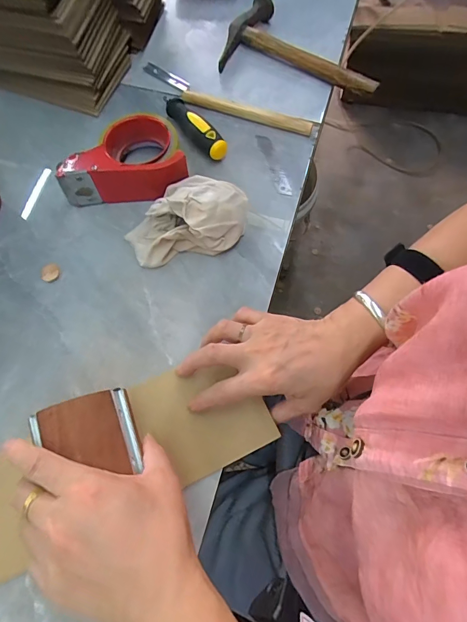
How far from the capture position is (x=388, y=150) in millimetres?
1503

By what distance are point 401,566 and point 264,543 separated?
0.890 ft

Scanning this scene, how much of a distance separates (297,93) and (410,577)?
563 mm

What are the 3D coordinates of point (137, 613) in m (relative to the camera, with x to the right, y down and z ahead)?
(-0.057, 0.179, 0.222)

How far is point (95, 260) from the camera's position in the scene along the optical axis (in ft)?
1.468

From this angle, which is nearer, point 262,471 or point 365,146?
point 262,471

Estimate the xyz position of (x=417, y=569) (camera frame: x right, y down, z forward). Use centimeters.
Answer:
(9.4, 13.3, 19.3)

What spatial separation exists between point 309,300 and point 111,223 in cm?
84.2

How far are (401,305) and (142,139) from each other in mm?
382

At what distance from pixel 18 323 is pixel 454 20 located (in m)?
1.739

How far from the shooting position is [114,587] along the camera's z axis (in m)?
0.226

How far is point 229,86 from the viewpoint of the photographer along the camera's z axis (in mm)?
546

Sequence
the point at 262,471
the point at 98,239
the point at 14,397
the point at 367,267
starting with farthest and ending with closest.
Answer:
the point at 367,267 > the point at 262,471 > the point at 98,239 > the point at 14,397

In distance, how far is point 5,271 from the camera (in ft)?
1.457

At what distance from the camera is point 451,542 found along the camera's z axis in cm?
18.1

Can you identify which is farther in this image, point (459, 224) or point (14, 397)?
point (14, 397)

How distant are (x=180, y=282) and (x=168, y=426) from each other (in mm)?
160

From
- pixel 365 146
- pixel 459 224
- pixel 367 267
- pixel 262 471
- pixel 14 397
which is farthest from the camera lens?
pixel 365 146

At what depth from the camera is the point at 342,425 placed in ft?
1.192

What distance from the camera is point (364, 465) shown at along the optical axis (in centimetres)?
23.4

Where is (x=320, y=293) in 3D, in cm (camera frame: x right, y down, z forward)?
(28.4, -5.7, 122.5)

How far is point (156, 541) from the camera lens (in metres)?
0.237

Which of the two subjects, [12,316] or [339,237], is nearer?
[12,316]
